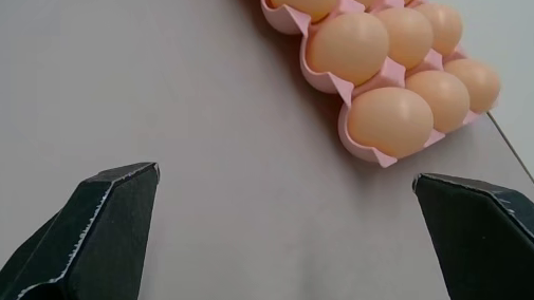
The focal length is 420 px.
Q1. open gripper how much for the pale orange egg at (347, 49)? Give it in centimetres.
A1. Width-wise, the pale orange egg at (347, 49) comes in at 4.0 cm.

